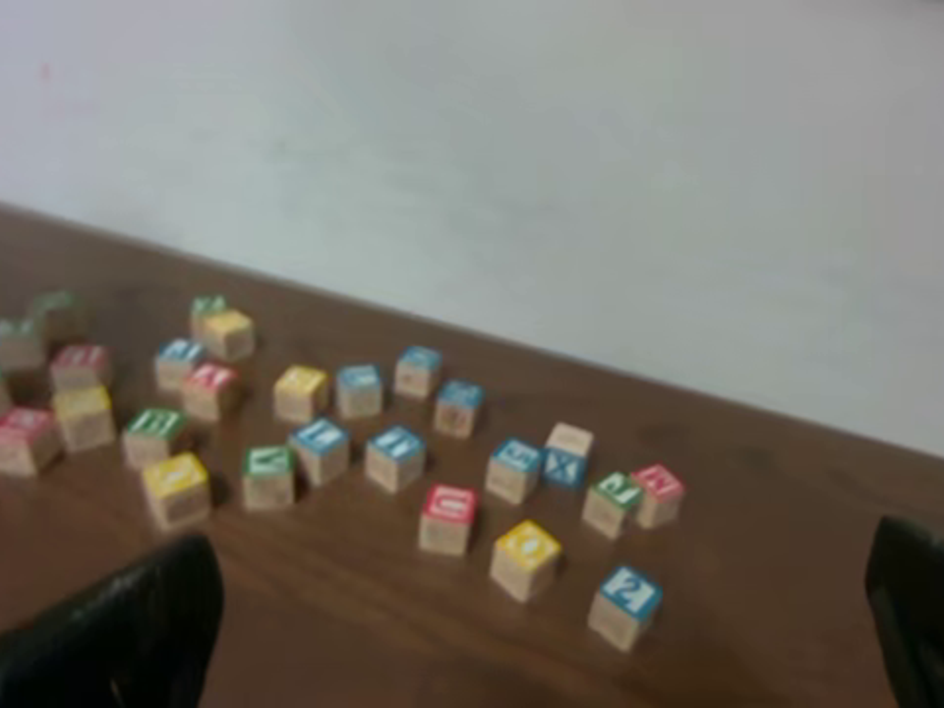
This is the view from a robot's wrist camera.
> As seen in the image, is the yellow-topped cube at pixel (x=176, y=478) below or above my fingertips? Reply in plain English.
In the image, the yellow-topped cube at pixel (x=176, y=478) is above the fingertips.
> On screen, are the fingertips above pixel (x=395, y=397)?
No.
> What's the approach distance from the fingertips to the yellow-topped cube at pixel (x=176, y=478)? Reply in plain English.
The yellow-topped cube at pixel (x=176, y=478): 25.0 cm.
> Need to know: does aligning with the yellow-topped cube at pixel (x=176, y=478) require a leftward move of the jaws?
yes
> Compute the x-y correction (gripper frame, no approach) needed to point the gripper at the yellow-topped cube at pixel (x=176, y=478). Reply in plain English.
It's 22.1 cm left and 16.3 cm down in the gripper's frame.
